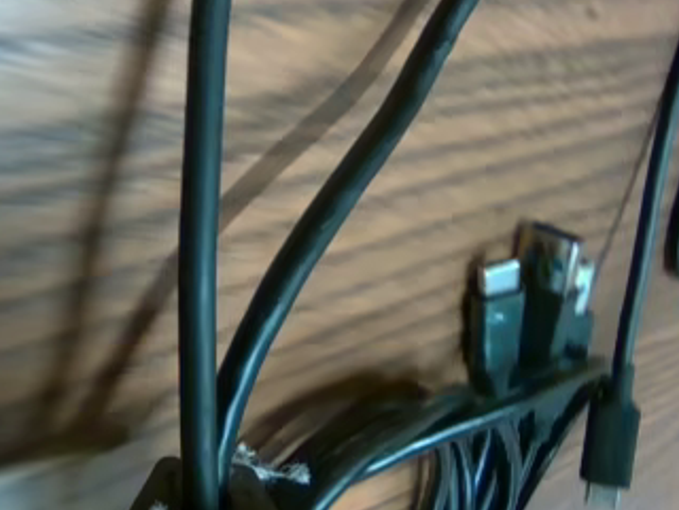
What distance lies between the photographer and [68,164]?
75 millimetres

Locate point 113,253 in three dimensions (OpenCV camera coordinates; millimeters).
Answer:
(-29, 0, 84)

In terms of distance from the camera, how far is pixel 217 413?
88 mm

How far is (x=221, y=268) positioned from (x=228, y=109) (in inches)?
0.92

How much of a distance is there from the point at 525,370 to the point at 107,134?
127 mm

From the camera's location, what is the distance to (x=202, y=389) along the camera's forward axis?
82 mm

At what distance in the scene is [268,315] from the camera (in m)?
0.092

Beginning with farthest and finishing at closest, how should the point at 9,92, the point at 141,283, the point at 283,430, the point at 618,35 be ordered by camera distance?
the point at 618,35
the point at 283,430
the point at 141,283
the point at 9,92

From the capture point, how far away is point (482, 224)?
14.7 cm

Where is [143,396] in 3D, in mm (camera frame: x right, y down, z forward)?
(-29, 21, 97)

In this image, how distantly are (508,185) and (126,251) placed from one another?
3.51 inches

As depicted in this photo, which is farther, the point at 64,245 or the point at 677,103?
the point at 677,103

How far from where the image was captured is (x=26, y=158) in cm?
7.1

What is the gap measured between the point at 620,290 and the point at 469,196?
10.1cm

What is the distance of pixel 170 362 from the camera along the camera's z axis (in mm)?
98

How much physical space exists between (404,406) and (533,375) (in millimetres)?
44

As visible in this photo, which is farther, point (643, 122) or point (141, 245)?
point (643, 122)

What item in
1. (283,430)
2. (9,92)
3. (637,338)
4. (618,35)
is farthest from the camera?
(637,338)

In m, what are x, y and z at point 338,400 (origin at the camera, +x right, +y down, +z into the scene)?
(-0.001, 0.028, 0.134)

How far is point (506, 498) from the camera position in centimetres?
18.1

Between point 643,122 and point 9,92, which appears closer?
point 9,92

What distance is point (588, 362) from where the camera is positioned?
0.650 ft

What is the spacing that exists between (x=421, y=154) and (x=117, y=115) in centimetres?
6.0
